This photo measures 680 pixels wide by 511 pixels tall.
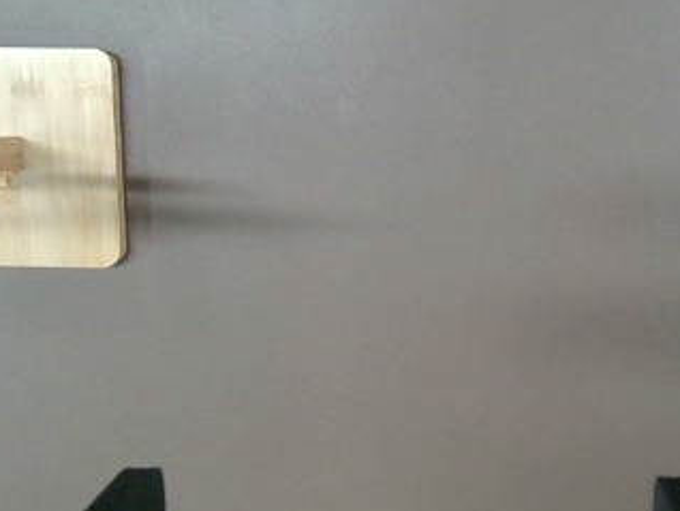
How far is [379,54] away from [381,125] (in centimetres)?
5.1

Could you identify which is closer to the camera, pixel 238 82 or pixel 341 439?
pixel 238 82

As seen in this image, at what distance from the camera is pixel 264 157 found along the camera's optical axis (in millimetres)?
621

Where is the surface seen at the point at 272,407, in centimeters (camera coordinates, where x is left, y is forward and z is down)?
(5.0, 66.0, 11.6)

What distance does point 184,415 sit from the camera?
671mm

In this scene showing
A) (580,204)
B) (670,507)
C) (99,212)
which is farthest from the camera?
(99,212)

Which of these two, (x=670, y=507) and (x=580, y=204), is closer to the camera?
(x=670, y=507)

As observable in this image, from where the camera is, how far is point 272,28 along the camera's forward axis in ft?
1.972

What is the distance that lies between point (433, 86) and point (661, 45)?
0.551 ft

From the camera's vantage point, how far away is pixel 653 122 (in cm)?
57.5

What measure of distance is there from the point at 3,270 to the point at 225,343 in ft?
0.576

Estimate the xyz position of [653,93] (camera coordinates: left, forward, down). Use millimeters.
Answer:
(-226, 571, -118)

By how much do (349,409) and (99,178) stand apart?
253 mm

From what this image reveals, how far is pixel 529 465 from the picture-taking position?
64.1 cm

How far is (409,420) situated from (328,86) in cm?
26.1

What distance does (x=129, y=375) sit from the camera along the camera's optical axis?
671 mm

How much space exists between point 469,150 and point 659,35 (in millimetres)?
161

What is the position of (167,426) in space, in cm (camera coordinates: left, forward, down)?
(13.0, 67.5, 13.1)

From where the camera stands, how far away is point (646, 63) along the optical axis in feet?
1.862

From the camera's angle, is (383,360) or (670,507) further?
(383,360)

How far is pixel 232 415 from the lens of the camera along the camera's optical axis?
0.666m

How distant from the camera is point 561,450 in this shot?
635 mm

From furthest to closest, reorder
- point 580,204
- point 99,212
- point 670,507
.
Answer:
point 99,212, point 580,204, point 670,507
